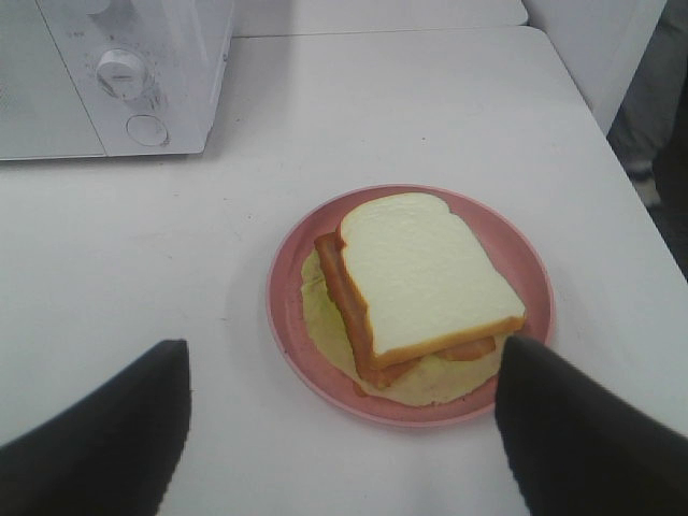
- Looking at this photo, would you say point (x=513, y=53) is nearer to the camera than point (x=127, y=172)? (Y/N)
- N.
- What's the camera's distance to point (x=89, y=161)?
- 540 millimetres.
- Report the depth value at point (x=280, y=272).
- 416 millimetres.
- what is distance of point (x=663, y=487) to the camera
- 65 millimetres.
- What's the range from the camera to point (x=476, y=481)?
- 336 millimetres.
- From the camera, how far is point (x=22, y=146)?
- 507 millimetres.
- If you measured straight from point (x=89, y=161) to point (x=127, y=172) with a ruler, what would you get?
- 45 millimetres.
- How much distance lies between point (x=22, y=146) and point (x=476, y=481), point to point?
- 481 millimetres.
